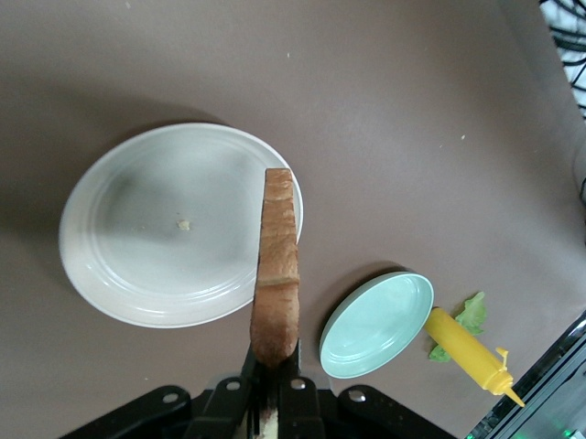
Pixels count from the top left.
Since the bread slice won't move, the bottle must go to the left in the image to meet it.
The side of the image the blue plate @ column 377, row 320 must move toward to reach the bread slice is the left.
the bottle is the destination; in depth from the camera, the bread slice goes farther
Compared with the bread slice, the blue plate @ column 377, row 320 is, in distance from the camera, farther.
